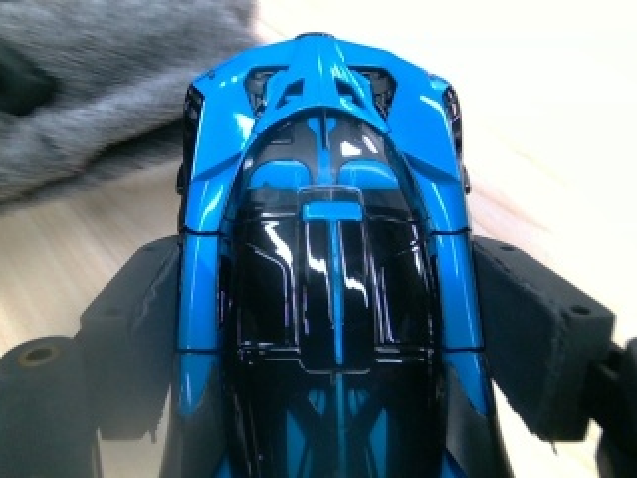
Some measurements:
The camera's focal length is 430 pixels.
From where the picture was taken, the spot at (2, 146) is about 140 millimetres away.
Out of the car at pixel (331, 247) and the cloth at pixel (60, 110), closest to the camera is the car.
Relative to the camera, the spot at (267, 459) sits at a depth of 75 millimetres.
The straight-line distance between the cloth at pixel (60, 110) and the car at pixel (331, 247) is 132 millimetres.
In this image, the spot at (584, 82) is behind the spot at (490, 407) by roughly 184 millimetres.
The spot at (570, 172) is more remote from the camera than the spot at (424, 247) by 150 millimetres.
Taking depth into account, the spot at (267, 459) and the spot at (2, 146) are 139 millimetres apart.
